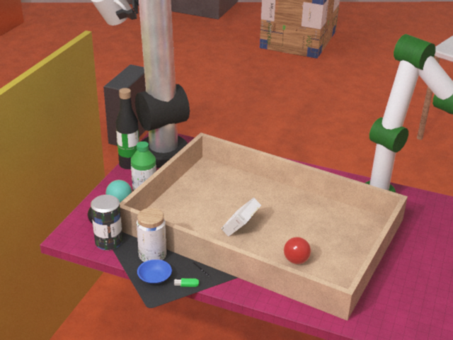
**Question:** For this image, determine the depth of the plug at (187,282). [metres] No need to be exact.
**Answer:** 1.5 m

**Question:** Please verify whether the lens is less than 0.79 m from the jar at (151,234).
**Answer:** No

**Question:** Depth reading at the box at (241,217) (metres)? No need to be exact.
**Answer:** 1.6 m

**Question:** how far between the box at (241,217) and the jar at (151,234)
[metres] No need to be exact.
**Answer:** 0.2 m

**Question:** dist the plug at (187,282) to the bottle at (126,129) (metres)? No need to be exact.
**Answer:** 0.5 m

**Question:** Is the surface at (175,239) set back farther from the camera than the surface at (137,110)?
**Answer:** No

**Question:** i need the depth for the surface at (18,69)
[metres] No need to be exact.
**Answer:** 3.8 m

